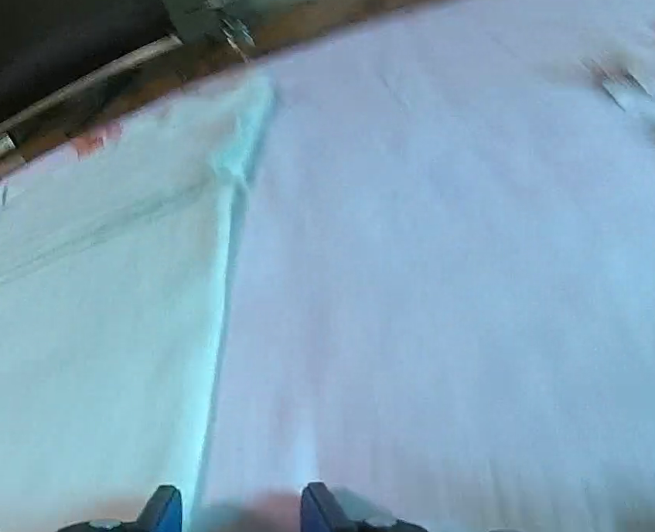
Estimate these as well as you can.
depth check: the point at (257, 55) vs the point at (107, 310), which is farther
Answer:
The more distant is the point at (257, 55).
Distance of the point at (99, 381) relative to the point at (413, 57)? [centimetres]
Answer:
It's about 33.3 cm.
If you measured from the camera, would the point at (454, 275) or the point at (97, 319) be closer?
Answer:
The point at (454, 275).
